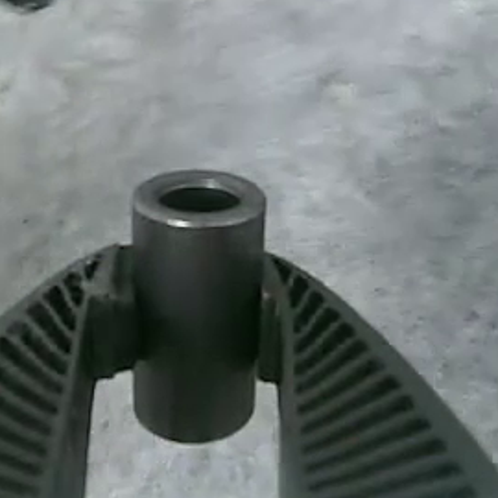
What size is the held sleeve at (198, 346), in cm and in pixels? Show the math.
Real size ≈ 4.2 cm
Edges: (198, 170), (198, 443)
Size in pixels = 443 - 170 = 273 px
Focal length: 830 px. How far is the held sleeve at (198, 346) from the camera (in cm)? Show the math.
Distance from the camera = focal length · real size / size in pixels = 830 · 4.2 / 273 = 12.8 cm
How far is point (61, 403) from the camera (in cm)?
9.7
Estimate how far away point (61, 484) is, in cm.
9.0
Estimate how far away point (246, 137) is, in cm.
26.1
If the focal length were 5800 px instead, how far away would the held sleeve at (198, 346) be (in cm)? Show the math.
Distance from the camera = focal length · real size / size in pixels = 5800 · 4.2 / 273 = 89.2 cm
